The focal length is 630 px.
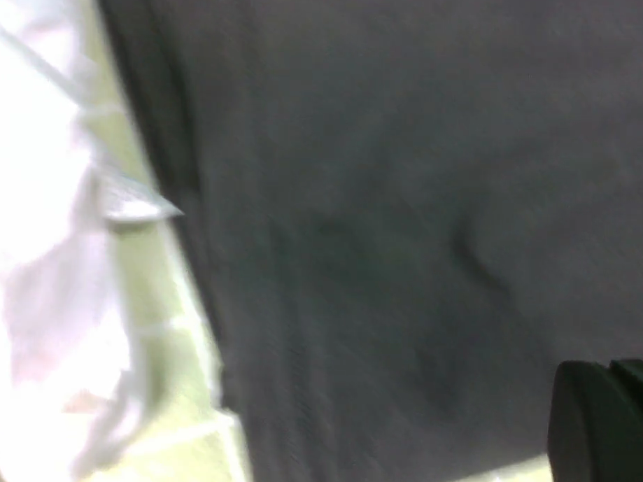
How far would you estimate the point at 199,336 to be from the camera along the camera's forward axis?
0.764ft

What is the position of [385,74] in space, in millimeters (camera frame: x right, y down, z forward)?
(24, -61, 232)

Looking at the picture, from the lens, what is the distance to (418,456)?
235 mm

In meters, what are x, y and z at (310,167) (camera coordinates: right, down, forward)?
(-0.004, -0.027, 0.233)

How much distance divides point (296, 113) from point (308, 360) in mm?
91

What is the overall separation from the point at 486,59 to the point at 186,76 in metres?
0.109

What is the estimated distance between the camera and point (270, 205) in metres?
0.233

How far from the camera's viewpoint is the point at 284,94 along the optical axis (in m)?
0.231

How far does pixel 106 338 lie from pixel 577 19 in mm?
204

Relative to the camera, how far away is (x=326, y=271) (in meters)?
0.234

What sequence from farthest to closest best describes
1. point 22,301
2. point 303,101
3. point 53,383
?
1. point 303,101
2. point 53,383
3. point 22,301

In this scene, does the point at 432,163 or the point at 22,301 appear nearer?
the point at 22,301

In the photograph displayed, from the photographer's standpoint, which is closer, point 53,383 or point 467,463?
point 53,383

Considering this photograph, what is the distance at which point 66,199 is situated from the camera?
0.604 ft

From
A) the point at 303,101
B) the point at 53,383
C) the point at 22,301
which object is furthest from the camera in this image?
the point at 303,101

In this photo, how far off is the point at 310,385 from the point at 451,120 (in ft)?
0.366

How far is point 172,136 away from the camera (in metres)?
0.228

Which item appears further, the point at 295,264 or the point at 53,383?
the point at 295,264

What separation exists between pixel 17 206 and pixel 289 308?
97 millimetres

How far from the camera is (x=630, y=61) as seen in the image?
0.234 metres

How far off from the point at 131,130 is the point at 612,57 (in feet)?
0.586

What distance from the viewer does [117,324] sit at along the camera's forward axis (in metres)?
0.218

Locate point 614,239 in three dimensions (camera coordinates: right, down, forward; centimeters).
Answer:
(11.2, -0.1, 23.5)
